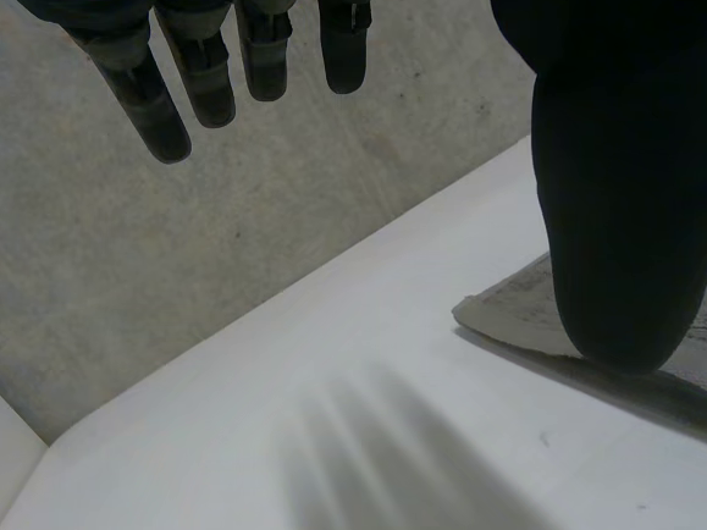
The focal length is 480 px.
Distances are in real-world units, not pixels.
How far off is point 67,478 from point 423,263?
0.42 metres

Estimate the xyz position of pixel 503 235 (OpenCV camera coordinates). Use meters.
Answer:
(0.144, -0.029, 0.458)

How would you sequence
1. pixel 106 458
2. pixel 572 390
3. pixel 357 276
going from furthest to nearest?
pixel 357 276 > pixel 106 458 > pixel 572 390

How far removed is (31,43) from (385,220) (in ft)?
1.62

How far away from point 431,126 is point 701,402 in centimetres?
60.4

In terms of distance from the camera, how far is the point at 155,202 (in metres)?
0.64

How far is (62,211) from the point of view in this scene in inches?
23.82

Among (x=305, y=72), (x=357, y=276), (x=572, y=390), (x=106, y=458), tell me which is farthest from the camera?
(x=305, y=72)

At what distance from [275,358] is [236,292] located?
23.6 centimetres

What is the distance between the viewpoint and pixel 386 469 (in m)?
0.25

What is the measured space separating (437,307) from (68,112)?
0.51 metres

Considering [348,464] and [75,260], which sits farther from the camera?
[75,260]

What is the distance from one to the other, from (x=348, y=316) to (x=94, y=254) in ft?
1.21

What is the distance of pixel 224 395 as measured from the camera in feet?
1.48

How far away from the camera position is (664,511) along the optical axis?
6.32 inches

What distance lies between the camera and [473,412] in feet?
0.83

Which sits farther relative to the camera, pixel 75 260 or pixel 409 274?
pixel 75 260

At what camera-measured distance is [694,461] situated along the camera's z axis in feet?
0.56

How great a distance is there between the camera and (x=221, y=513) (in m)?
0.28

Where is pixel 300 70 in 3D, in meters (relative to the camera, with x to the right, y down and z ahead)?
(-0.072, -0.268, 0.664)

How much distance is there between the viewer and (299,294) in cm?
63.0

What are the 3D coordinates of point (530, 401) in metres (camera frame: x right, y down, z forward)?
(0.090, 0.069, 0.240)

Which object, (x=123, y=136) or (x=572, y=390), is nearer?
(x=572, y=390)
